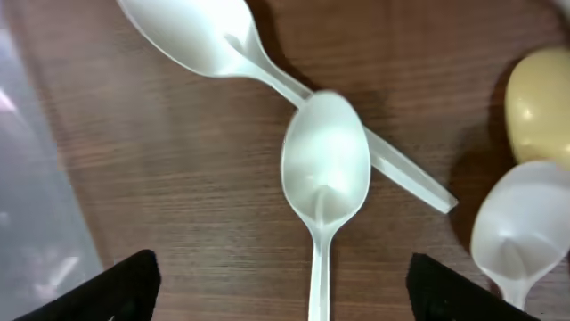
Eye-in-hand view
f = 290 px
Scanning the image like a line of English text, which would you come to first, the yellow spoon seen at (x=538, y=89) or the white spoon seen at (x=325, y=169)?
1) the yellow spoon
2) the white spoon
2) the white spoon
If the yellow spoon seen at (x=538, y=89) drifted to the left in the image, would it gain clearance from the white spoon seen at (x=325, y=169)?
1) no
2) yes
1) no
